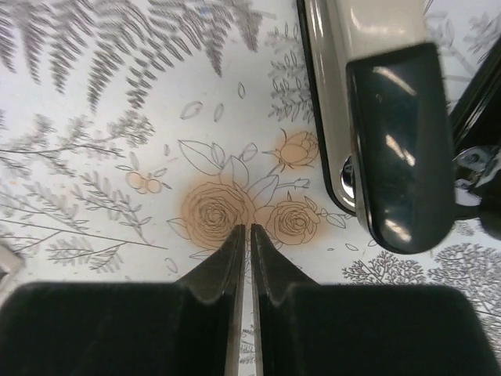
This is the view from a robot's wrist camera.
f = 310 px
Question: Is the stapler at (385, 131) positioned to the left or right of the gripper in this frame? Tell me briefly.
Answer: The stapler at (385, 131)? right.

